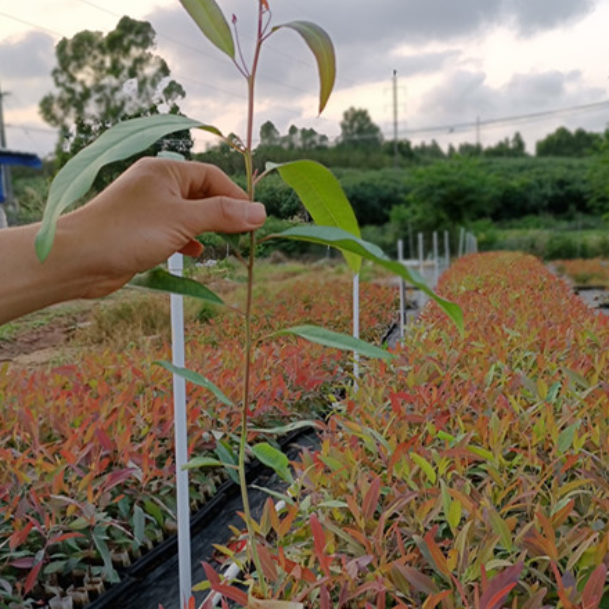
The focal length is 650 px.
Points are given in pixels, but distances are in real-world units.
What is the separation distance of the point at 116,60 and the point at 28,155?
39.3 ft

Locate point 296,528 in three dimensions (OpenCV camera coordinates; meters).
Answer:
(-0.01, 0.43, 1.25)

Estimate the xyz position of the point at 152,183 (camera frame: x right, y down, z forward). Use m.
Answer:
(-0.17, -0.14, 0.74)

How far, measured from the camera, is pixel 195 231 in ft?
2.49

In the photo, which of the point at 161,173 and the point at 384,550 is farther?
the point at 384,550

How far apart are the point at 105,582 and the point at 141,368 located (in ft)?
3.60

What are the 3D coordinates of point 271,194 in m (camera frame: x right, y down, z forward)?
(-0.06, -0.19, 1.14)

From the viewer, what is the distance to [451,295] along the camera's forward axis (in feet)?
15.0

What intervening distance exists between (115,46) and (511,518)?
112 cm

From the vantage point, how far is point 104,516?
1.77 meters

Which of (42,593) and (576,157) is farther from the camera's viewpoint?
(576,157)

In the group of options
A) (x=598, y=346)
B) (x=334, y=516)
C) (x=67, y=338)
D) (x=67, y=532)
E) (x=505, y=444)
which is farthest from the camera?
(x=67, y=338)

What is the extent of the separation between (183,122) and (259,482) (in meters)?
2.14

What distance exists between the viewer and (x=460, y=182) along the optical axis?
861 inches

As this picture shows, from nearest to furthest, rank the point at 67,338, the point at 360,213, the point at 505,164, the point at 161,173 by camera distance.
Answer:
the point at 161,173, the point at 67,338, the point at 360,213, the point at 505,164

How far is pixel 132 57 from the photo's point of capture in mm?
1203

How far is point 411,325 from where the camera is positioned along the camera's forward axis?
11.0ft

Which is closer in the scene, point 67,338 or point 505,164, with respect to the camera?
point 67,338

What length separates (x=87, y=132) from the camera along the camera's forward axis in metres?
1.06

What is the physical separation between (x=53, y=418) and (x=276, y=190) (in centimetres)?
140

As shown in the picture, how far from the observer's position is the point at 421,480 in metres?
1.28

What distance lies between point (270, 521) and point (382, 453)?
34 cm

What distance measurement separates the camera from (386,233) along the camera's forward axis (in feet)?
87.2
